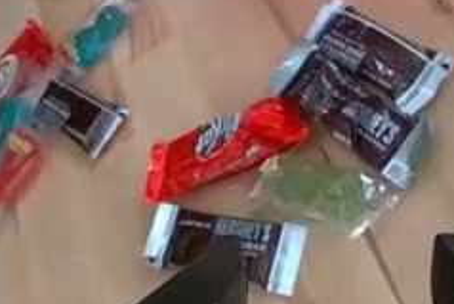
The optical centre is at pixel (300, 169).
Please state where the red candy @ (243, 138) is relative to the camera as three numbers (x, y, z) in centimetres, using axes x forward, y left, z up.
=> (28.8, 2.5, 1.1)
The camera defines the axes x forward, y left, z up. What's the position of the dark wrapper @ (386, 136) relative to it in centimetres?
=> (26.7, -3.8, 1.1)
